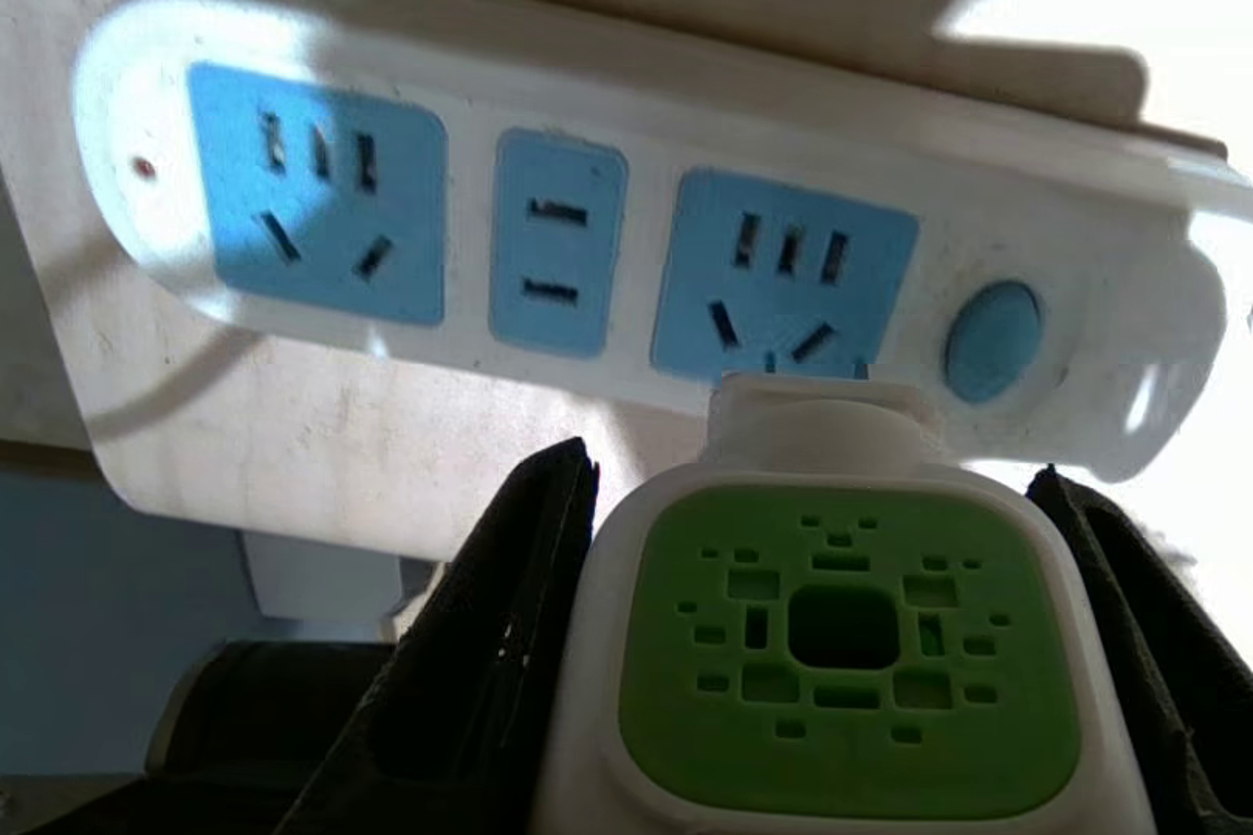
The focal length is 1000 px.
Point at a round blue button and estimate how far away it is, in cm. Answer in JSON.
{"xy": [990, 341], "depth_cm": 17.3}
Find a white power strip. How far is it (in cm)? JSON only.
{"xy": [598, 214], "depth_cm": 16.3}
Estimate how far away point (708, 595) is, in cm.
8.4
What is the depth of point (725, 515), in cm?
9.0
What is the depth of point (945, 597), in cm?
8.5
